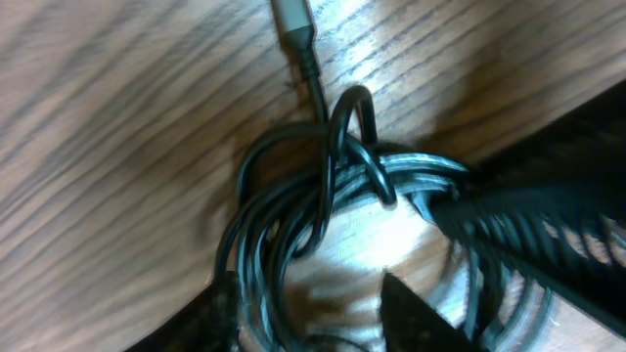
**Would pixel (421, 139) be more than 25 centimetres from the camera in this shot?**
No

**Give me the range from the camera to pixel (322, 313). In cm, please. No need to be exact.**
15 centimetres

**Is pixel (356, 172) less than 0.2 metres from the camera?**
Yes

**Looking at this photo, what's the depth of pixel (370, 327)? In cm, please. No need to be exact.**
16 centimetres

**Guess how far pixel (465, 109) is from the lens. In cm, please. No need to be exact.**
13 centimetres

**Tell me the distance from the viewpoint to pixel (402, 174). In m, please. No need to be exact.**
0.11 metres

